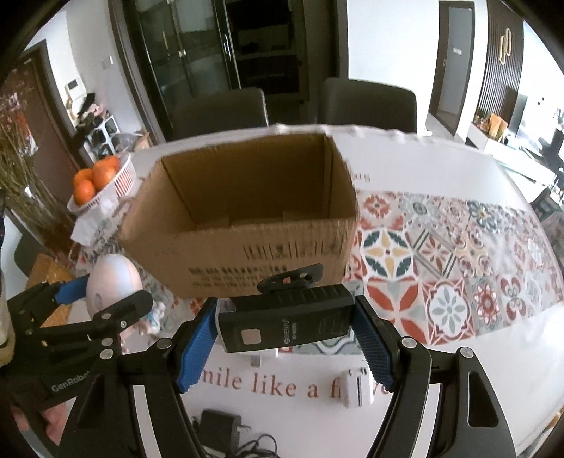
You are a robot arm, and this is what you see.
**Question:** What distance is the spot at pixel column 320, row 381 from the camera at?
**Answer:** Approx. 8.5 in

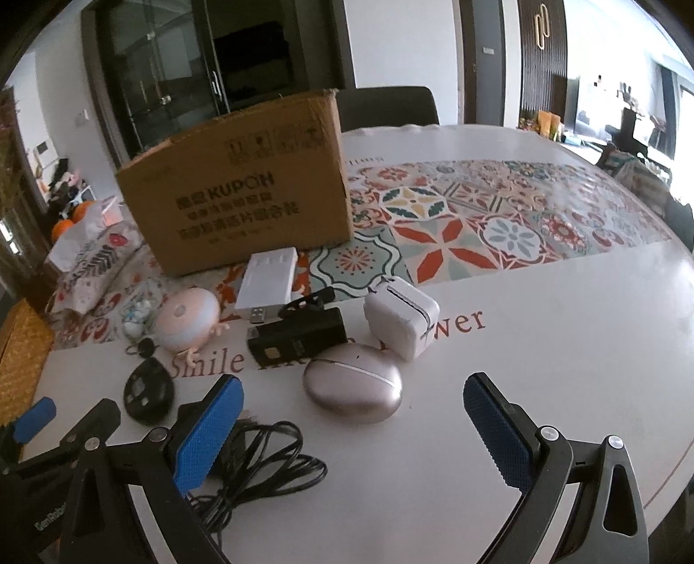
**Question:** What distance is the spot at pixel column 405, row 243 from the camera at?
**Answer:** Approx. 10.9 in

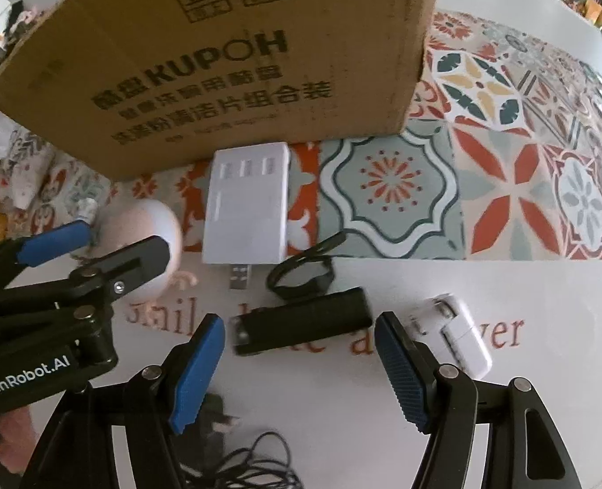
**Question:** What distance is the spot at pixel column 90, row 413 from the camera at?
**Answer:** Approx. 1.9 in

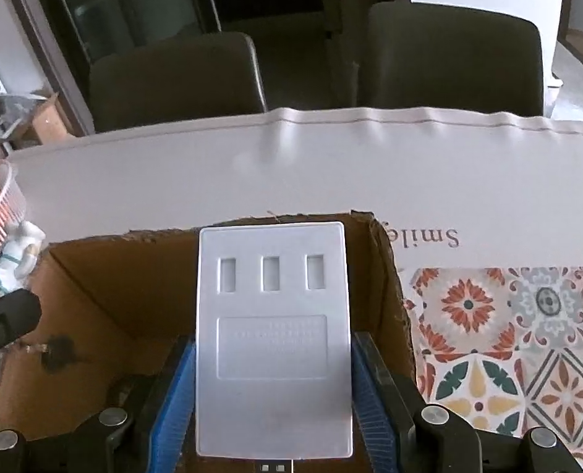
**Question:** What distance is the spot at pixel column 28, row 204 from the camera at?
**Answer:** Approx. 21.2 in

